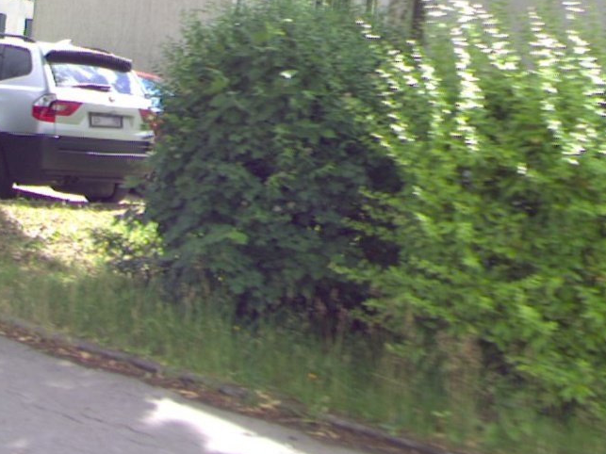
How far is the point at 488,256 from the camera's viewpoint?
4.44 metres

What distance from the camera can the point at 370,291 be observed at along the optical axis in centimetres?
539

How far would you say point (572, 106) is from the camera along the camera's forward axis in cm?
436

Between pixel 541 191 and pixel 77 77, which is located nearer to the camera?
pixel 541 191

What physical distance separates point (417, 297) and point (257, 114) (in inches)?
51.4

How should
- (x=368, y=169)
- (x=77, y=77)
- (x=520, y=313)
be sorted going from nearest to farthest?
(x=520, y=313) < (x=368, y=169) < (x=77, y=77)

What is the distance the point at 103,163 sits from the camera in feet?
28.7

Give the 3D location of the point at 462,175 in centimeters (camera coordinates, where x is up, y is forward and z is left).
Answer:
(25, 468, -77)

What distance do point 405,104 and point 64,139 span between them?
4.22 m

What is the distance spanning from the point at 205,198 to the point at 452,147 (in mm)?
1431

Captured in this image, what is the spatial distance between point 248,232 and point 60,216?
11.0 feet

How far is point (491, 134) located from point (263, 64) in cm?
135

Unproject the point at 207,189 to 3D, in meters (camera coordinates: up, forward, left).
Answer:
(0.20, 5.24, 0.54)

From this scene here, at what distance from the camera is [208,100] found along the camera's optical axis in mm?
5401

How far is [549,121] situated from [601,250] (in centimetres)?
59

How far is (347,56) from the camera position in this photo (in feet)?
18.2

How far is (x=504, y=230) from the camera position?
4401 millimetres

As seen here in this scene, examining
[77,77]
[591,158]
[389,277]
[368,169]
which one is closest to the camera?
[591,158]

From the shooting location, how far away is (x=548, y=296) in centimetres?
437

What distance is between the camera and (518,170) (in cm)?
438

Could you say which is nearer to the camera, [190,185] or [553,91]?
[553,91]

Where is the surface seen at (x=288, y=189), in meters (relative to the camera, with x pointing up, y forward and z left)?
(0.21, 5.29, 0.08)
